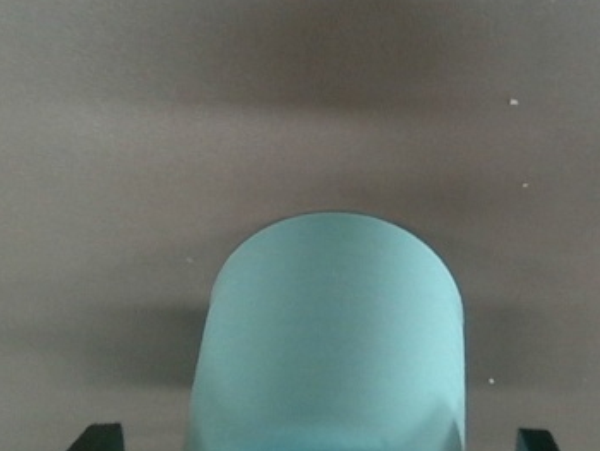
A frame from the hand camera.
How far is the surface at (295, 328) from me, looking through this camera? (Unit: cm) approximately 14.7 cm
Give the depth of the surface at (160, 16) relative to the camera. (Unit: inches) approximately 6.6 in
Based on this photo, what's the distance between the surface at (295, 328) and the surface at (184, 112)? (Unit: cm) approximately 6.7 cm
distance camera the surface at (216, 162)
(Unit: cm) approximately 18.2 cm
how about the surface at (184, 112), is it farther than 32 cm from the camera no
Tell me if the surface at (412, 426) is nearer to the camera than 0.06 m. no
